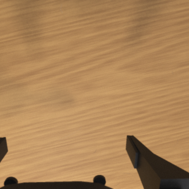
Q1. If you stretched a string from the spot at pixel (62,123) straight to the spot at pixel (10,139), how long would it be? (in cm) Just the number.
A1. 7

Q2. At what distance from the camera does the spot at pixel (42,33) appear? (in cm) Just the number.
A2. 16

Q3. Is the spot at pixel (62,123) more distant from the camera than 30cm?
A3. nope

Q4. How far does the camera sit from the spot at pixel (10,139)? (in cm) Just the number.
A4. 19

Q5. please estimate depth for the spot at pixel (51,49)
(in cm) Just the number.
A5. 16

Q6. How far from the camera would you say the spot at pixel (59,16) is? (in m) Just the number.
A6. 0.16

